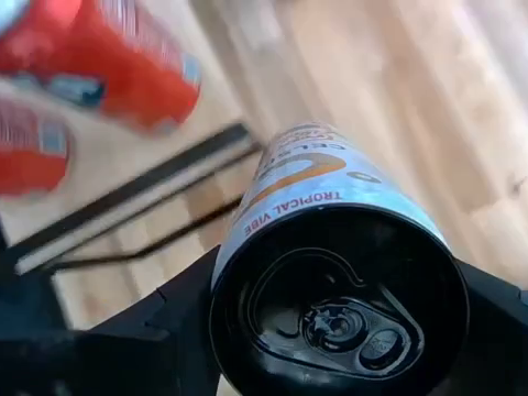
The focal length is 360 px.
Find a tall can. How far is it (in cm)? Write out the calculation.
Location: (339, 308)
Edge pixels: (217, 259), (453, 259)
Span in pixels = 453 - 217 = 236 px
Physical span ~ 5.0 cm
Distance from the camera = focal length * physical span / span in pixels = 360 * 5.0 / 236 = 7.6 cm
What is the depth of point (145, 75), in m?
0.179
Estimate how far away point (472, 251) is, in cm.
34.6
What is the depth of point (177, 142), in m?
0.235
